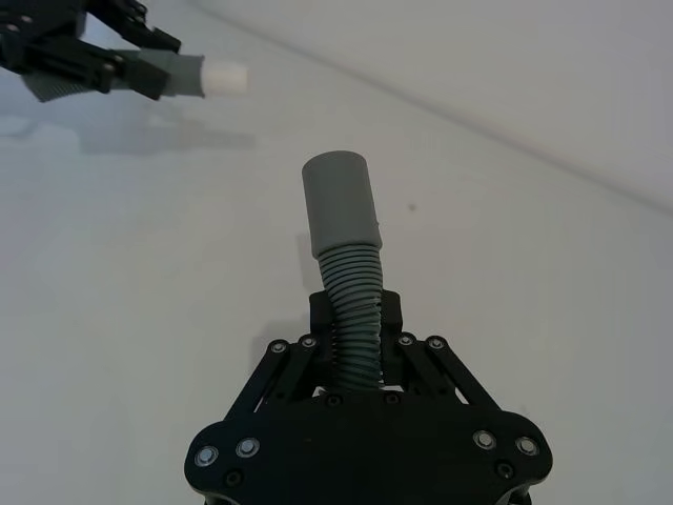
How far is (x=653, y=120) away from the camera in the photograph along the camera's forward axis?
1.148 ft

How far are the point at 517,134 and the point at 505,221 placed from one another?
0.15m

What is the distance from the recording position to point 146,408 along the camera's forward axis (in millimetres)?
194

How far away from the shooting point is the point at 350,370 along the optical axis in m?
0.15

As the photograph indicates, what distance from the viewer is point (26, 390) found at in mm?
193

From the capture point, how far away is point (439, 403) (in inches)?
4.55

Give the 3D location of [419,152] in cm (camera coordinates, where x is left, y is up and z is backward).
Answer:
(-7.6, 9.5, -38.9)

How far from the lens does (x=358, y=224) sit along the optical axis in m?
0.17

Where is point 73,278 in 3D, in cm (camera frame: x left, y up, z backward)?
(16.2, -1.6, -25.0)

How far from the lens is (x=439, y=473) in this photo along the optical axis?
96 mm

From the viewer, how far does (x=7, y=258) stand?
0.26m

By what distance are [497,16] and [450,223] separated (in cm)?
21.8

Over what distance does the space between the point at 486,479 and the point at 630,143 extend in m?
0.39

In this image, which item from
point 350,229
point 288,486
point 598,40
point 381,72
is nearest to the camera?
point 288,486

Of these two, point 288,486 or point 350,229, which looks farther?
point 350,229

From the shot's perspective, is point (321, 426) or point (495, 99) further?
point (495, 99)

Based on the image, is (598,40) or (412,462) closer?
(412,462)

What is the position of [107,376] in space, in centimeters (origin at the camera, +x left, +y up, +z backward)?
(11.4, -6.1, -20.3)

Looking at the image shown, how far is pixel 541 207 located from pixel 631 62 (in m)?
0.14

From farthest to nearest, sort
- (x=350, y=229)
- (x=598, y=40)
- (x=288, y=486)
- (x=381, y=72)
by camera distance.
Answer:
(x=381, y=72) > (x=598, y=40) > (x=350, y=229) > (x=288, y=486)

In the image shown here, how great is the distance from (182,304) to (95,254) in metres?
0.08

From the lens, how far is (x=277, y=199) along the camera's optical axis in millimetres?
313

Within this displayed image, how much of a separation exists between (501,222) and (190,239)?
0.785ft
